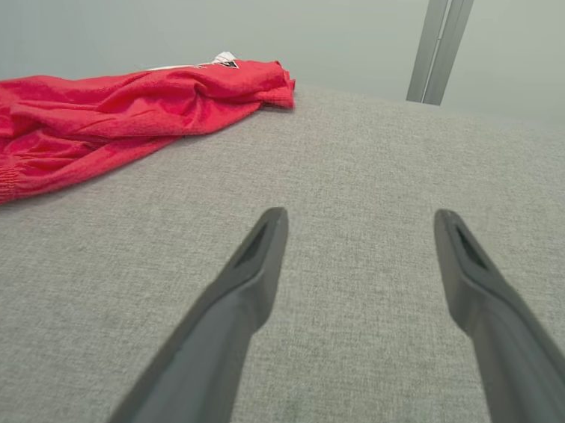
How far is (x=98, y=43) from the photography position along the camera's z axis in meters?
0.78

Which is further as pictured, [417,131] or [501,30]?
[501,30]

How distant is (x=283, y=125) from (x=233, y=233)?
14.0cm

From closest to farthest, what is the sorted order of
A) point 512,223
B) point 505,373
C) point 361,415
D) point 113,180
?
point 505,373, point 361,415, point 512,223, point 113,180

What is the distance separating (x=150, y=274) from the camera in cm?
21.0

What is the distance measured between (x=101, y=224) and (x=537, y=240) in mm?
281

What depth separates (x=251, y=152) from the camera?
296mm

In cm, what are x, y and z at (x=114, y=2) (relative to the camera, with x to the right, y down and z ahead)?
(-31.1, -39.1, 72.0)

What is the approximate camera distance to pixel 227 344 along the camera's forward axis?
7.3 centimetres

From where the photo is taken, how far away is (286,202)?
0.25 m

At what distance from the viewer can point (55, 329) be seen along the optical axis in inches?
7.47

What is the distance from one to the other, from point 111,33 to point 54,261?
69.2 centimetres

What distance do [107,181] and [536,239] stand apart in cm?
29.5

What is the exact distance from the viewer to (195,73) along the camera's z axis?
31.3 centimetres

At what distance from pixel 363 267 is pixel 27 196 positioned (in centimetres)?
21.8

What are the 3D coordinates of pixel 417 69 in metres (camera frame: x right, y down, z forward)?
(0.261, -0.277, 0.664)

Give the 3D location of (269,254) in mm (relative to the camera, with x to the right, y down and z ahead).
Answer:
(-3, 10, 88)

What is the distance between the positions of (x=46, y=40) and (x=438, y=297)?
35.94 inches

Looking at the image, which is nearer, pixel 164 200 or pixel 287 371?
pixel 287 371

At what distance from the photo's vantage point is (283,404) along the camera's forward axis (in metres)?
0.16

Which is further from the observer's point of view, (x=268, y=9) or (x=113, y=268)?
(x=268, y=9)

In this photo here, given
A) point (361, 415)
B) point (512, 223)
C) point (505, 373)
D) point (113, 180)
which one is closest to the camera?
point (505, 373)

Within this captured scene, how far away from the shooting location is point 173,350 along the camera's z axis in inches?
2.68
